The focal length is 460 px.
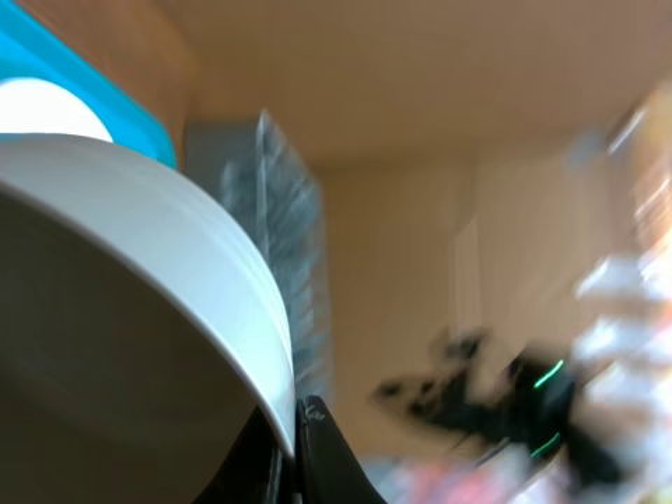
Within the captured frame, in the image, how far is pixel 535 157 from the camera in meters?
1.096

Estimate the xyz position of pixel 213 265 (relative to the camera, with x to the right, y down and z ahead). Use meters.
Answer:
(-0.022, 0.002, 0.079)

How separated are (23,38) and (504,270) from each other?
1.026 meters

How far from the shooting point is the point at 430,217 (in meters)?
1.128

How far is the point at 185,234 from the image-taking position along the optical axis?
0.078 meters

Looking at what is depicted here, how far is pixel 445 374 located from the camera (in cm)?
54.6

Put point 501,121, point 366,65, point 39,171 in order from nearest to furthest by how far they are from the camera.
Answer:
point 39,171 < point 366,65 < point 501,121

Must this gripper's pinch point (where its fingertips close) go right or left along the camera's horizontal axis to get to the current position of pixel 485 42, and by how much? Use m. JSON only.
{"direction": "right", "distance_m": 0.220}

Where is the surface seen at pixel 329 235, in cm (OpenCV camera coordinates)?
(-1.9, -4.1, 115.9)

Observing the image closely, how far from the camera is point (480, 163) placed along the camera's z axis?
1.113 meters

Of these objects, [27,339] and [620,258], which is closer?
[27,339]

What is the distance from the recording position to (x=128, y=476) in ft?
0.394

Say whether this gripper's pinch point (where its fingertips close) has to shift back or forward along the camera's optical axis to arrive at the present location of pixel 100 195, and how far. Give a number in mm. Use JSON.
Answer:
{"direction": "back", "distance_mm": 26}

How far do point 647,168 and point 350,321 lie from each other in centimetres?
74.7

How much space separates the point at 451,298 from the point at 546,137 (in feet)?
1.366

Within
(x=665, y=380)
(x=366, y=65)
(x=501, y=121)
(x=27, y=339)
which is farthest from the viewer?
(x=665, y=380)

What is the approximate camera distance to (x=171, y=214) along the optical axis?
0.079 metres

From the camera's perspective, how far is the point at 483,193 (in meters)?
1.111

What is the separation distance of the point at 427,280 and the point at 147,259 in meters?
1.087

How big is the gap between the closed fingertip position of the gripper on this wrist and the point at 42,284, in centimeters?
7.8

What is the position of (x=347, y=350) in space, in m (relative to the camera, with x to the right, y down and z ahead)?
(0.027, 0.245, 1.137)

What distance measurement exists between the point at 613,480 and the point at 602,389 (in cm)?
62.8

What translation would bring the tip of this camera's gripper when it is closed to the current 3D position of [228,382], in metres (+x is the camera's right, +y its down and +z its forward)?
(-0.020, 0.002, 0.030)

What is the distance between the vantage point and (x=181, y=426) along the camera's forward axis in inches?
5.00

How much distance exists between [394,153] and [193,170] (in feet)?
2.050

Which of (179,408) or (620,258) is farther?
(620,258)

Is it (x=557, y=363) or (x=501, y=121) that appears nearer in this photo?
(x=557, y=363)
